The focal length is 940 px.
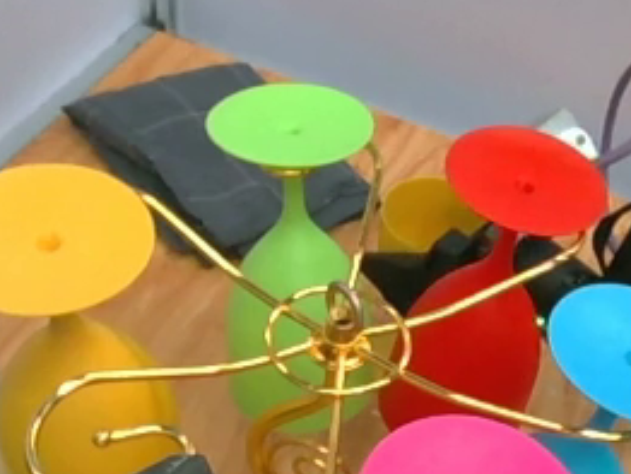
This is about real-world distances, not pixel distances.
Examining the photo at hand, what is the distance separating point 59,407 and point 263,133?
149 millimetres

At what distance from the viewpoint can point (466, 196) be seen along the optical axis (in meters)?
0.409

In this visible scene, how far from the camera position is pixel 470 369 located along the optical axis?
46.6cm

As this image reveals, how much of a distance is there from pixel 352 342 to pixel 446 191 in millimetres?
343

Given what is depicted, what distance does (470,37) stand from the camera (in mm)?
1001

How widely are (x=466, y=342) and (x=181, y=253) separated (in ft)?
1.397

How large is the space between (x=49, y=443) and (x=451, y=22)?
71.7cm

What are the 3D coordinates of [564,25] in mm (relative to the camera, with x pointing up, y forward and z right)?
(212, 948, 251)

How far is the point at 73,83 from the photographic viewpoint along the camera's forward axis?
40.26 inches

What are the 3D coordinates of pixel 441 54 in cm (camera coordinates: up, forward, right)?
(19.3, 102.9, 13.8)

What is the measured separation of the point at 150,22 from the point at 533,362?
780 millimetres

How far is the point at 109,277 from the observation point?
1.152 ft

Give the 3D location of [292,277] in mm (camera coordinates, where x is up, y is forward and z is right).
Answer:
(-21, 476, -10)

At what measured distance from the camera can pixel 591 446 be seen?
390mm

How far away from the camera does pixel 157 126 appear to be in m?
0.911

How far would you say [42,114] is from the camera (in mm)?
979

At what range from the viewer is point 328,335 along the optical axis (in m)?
0.364
